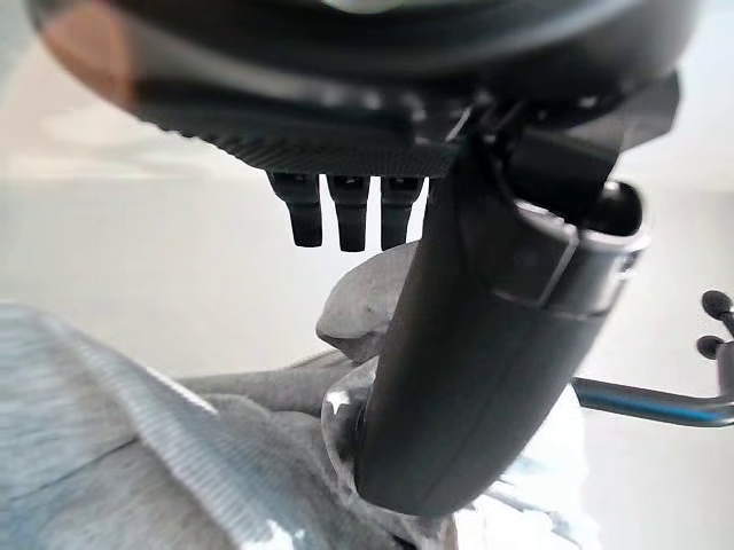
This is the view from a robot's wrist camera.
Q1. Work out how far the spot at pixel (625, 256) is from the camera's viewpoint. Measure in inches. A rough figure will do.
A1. 2 inches

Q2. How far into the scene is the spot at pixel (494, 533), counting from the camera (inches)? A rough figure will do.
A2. 4 inches

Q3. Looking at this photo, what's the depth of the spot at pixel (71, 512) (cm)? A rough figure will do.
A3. 8 centimetres

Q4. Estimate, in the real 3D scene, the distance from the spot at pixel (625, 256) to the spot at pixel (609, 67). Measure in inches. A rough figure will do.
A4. 1 inch

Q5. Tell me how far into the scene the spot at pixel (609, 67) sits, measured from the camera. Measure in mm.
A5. 49 millimetres

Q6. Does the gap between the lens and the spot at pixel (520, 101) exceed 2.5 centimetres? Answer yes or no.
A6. yes

